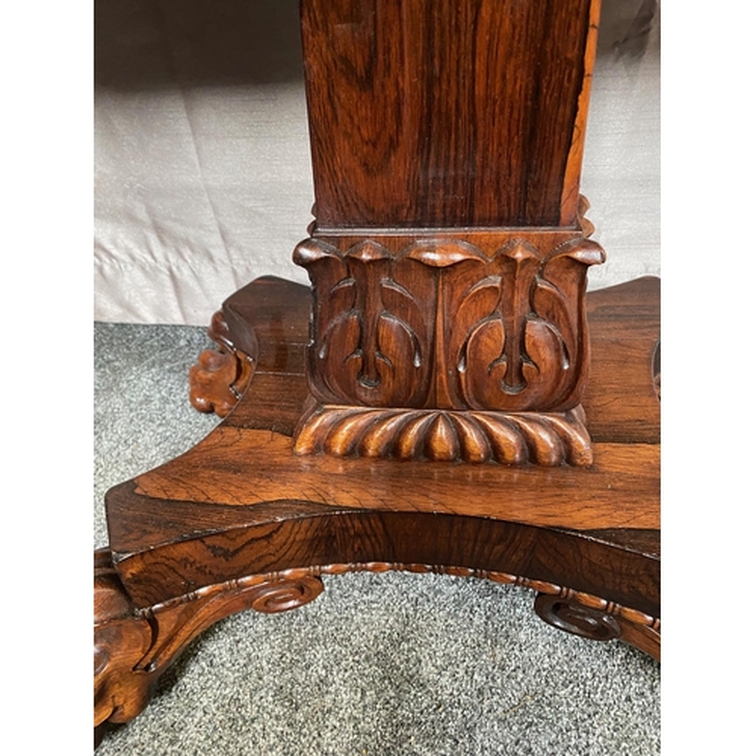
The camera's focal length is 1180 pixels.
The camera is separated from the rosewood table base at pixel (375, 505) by 69cm.
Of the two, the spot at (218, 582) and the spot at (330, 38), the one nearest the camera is the spot at (330, 38).
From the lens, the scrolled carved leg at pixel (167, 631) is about 73cm away.
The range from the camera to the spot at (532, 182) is 64cm.
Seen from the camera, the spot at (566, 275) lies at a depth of 66cm.
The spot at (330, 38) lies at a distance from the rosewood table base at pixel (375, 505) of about 27cm.
